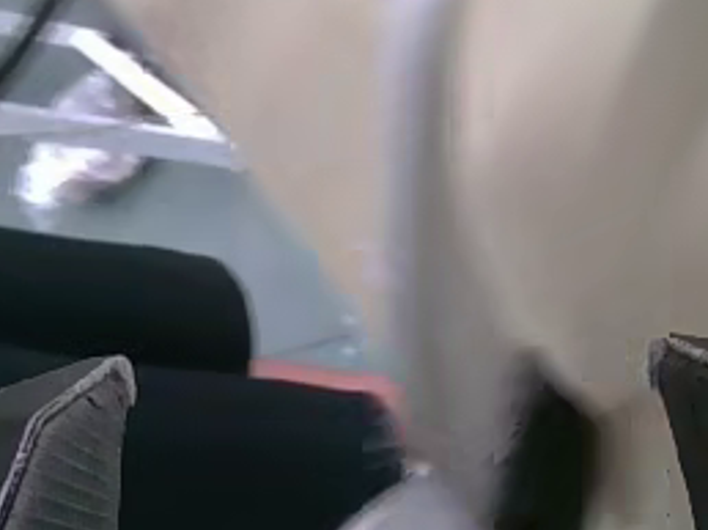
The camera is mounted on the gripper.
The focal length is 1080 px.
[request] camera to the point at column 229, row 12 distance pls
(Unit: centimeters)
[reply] 19.9 centimeters
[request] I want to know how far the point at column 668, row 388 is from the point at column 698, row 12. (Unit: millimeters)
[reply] 36 millimeters
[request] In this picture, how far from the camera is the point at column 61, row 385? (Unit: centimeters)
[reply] 9.0 centimeters
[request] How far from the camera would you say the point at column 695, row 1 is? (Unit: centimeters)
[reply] 10.4 centimeters
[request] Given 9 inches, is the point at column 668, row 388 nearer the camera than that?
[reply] yes
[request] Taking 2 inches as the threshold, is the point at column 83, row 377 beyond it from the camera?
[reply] yes
